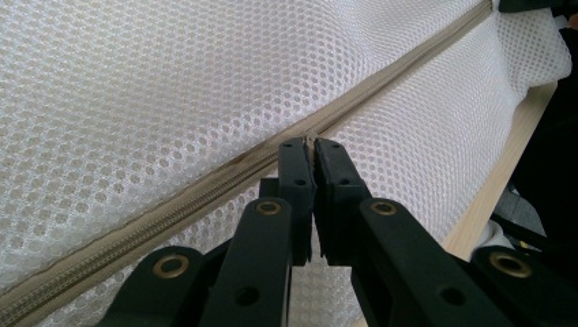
Between the surface at (232, 165) and the surface at (53, 243), what's the distance?
Answer:
2.2 in.
Could you tell me how far apart the surface at (59, 104) and the surface at (520, 213) really are?
Answer:
60.2 in.
Range to the surface at (228, 109)?
Answer:
4.3 in.
Tell me how far into the scene the surface at (520, 213) sits, measured from the camera.
Answer:
47.4 in.
